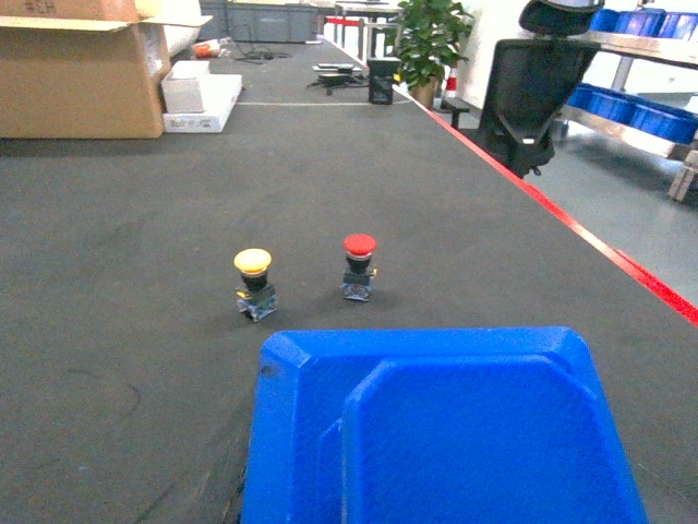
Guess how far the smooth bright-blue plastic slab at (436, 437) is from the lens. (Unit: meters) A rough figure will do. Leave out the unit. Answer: 0.06
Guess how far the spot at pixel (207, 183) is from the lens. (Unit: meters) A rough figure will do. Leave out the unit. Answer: 0.85
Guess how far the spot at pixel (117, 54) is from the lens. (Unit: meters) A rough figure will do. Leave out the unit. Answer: 0.94
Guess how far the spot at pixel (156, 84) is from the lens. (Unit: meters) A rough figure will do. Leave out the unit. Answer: 1.04
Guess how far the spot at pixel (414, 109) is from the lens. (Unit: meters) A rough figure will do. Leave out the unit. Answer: 1.41
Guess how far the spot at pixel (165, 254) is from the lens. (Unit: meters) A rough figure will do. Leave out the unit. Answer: 0.63
